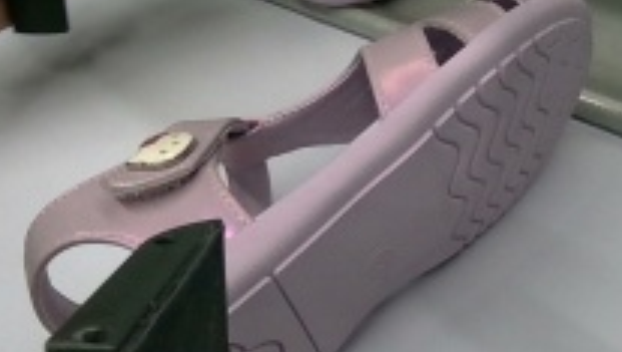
Measured from the camera, the pink sandal at pixel [338, 182] is 15 cm away.
The point at [76, 323] lies at roughly 7 cm from the camera.
A string stretched from the point at [76, 323] to the point at [283, 169] would measure 18 cm.
The distance from the pink sandal at pixel [338, 182] to the point at [461, 287] is 7 cm.
Of the pair the point at [461, 287] and the point at [464, 73], the one farther out is the point at [461, 287].
As the crow flies, the point at [377, 160] to the point at [464, 73] is 3 cm.
The point at [253, 278] lies at a distance from the point at [317, 64] of about 18 cm.
The point at [377, 160] has a depth from the camera of 15 cm.
